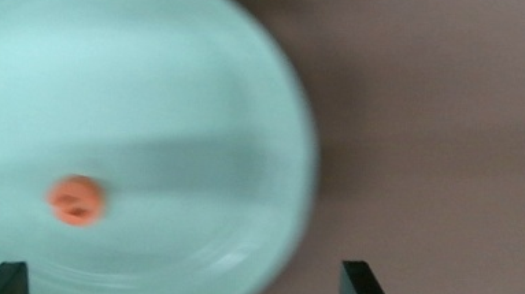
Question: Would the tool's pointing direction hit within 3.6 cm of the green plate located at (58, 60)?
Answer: nope

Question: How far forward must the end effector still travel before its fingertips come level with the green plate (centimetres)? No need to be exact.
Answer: About 9 cm.

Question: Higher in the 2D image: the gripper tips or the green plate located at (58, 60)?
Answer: The green plate located at (58, 60).

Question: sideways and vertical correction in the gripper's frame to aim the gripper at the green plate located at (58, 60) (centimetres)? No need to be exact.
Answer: Left by 7 cm / up by 6 cm.

